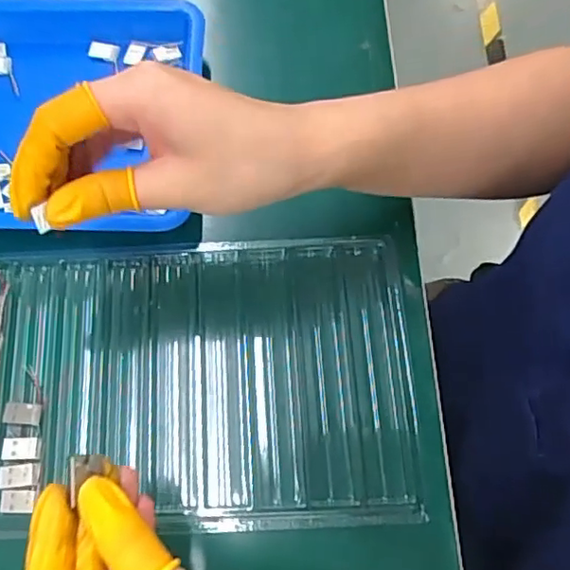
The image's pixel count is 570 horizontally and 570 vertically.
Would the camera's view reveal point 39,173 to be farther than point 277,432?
No

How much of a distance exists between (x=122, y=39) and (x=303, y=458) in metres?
0.312

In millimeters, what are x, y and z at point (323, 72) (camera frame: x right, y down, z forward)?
(26, -152, 432)

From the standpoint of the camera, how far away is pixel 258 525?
0.309 meters

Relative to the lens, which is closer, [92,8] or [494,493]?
[494,493]

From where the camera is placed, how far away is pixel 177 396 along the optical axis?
1.118ft

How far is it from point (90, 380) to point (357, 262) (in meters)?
0.174

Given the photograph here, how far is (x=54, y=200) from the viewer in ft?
0.791

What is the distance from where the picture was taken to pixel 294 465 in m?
0.323

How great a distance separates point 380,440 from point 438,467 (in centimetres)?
3.3

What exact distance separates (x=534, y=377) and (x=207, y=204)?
0.506 ft

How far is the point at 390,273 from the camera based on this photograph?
367mm

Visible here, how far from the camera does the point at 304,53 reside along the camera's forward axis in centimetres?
43.3

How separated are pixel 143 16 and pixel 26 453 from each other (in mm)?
295

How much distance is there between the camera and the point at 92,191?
24.3 cm

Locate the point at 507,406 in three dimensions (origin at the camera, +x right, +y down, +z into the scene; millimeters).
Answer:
(97, 54, 267)

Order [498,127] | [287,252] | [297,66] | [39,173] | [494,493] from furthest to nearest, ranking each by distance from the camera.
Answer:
[297,66]
[287,252]
[498,127]
[494,493]
[39,173]

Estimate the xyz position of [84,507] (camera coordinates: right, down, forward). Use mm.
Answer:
(-69, 77, 195)

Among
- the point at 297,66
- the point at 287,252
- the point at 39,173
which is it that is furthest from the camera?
the point at 297,66

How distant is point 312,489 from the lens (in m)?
0.315

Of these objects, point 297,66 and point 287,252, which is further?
point 297,66

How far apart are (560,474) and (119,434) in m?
0.217

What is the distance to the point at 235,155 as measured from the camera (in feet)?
0.795
